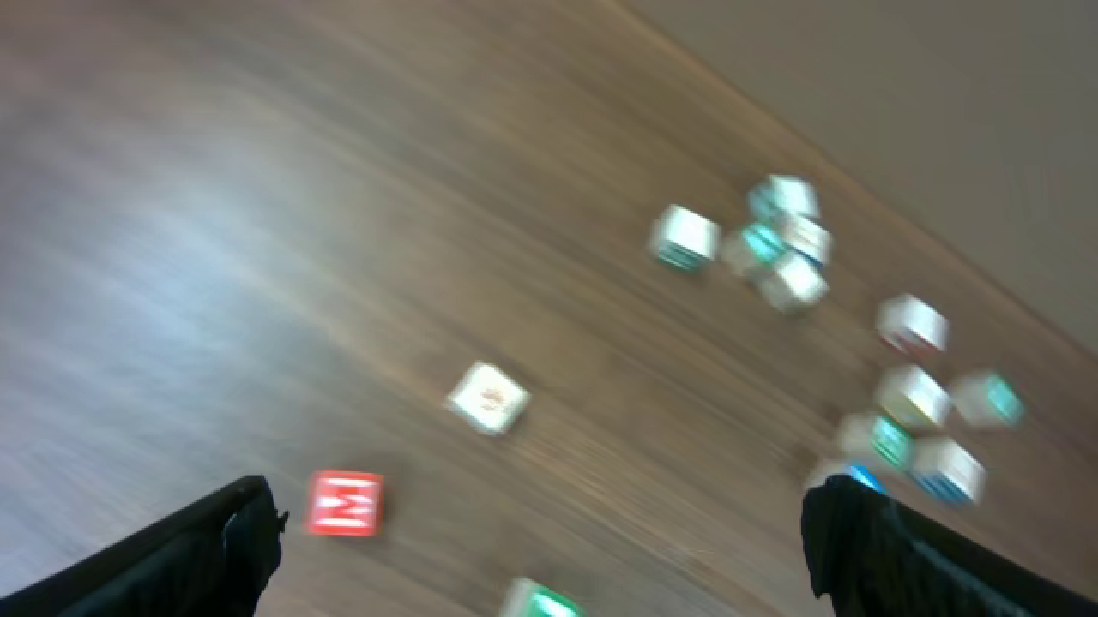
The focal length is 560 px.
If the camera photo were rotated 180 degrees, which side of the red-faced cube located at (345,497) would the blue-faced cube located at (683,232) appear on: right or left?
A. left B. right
A.

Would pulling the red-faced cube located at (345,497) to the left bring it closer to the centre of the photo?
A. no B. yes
A.

